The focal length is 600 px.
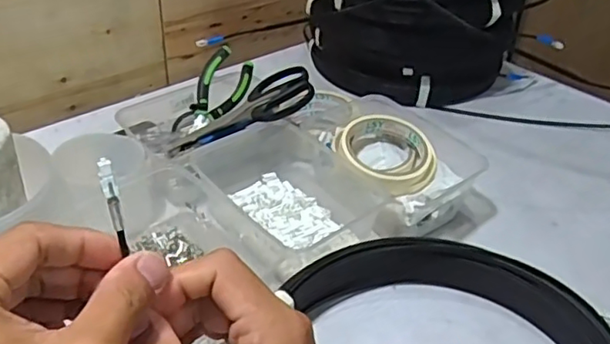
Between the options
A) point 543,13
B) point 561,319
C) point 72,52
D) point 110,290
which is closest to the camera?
point 110,290

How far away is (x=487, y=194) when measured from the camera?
0.678 meters

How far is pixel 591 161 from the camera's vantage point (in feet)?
2.327

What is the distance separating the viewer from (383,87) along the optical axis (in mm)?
789

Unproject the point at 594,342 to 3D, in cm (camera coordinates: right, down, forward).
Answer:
(21.9, 12.8, 45.3)

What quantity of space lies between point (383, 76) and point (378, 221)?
0.260 metres

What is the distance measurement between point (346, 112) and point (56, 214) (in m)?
0.348

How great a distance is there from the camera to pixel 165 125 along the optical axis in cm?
68.0

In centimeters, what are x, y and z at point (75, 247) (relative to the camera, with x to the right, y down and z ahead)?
(-9.6, 3.1, 25.2)

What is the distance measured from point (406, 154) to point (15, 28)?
52.7 cm

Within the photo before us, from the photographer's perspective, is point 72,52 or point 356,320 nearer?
point 356,320

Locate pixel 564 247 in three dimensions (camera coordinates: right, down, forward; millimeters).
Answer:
(253, 74, 585)

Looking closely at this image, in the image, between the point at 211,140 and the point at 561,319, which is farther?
the point at 211,140

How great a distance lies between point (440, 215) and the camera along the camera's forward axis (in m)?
0.593

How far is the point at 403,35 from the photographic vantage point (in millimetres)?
752

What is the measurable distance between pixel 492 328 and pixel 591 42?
1.035 m

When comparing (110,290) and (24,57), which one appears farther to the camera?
(24,57)

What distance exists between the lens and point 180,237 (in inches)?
22.73

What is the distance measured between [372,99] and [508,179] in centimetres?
18.1

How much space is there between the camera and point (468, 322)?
1.693ft

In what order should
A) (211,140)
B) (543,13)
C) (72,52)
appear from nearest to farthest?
(211,140)
(72,52)
(543,13)

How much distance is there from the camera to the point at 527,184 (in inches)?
26.55

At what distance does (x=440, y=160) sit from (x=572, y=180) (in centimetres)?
16.3
